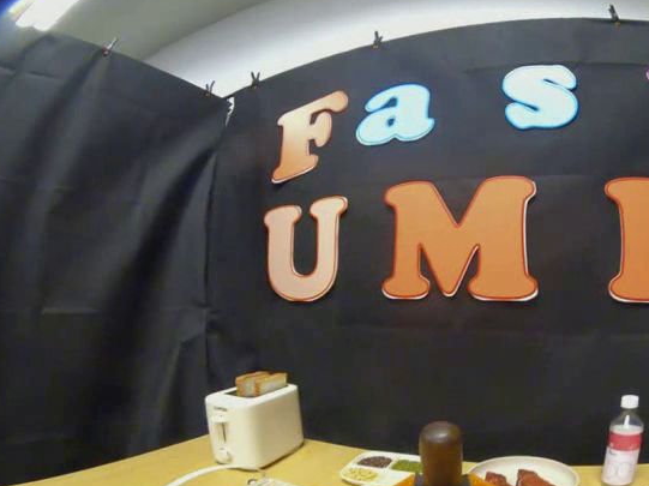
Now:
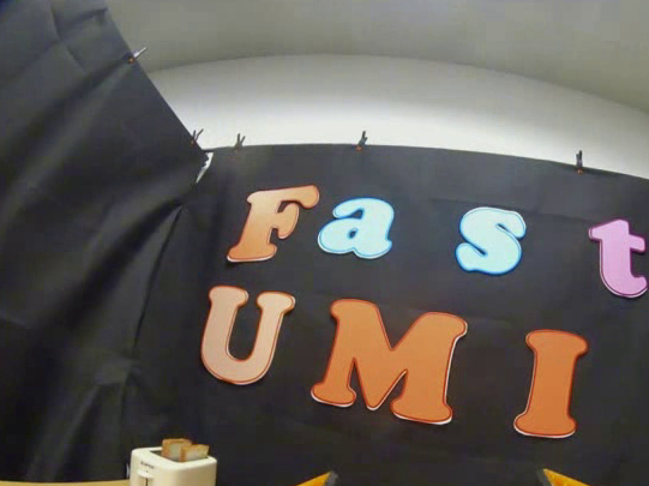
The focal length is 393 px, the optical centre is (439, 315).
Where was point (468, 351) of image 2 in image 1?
[542, 212]
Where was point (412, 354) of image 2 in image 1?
[480, 226]
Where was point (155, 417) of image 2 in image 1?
[241, 358]
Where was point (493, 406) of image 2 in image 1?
[582, 271]
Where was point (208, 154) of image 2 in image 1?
[228, 99]
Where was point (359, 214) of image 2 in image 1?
[393, 102]
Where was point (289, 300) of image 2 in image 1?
[341, 201]
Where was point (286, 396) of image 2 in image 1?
[358, 301]
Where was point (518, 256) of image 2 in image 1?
[575, 106]
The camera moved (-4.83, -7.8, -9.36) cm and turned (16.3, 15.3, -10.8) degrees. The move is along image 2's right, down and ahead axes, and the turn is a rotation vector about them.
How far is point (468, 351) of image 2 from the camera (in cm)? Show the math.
Same point in image 1: (542, 212)
Lens distortion: too large to triangulate
Estimated depth ≈ 90.3 cm
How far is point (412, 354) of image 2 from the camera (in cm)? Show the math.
Same point in image 1: (480, 226)
Lens distortion: too large to triangulate
Estimated depth ≈ 89.8 cm
